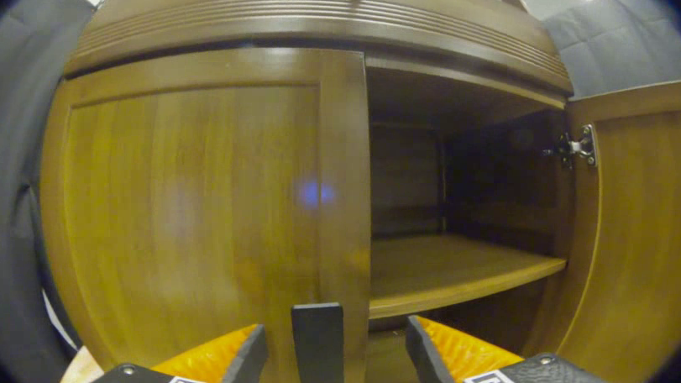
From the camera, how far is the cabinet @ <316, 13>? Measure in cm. 18.0 cm
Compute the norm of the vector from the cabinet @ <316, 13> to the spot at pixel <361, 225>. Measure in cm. 20.1 cm
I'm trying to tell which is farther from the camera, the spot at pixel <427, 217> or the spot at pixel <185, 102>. the spot at pixel <427, 217>
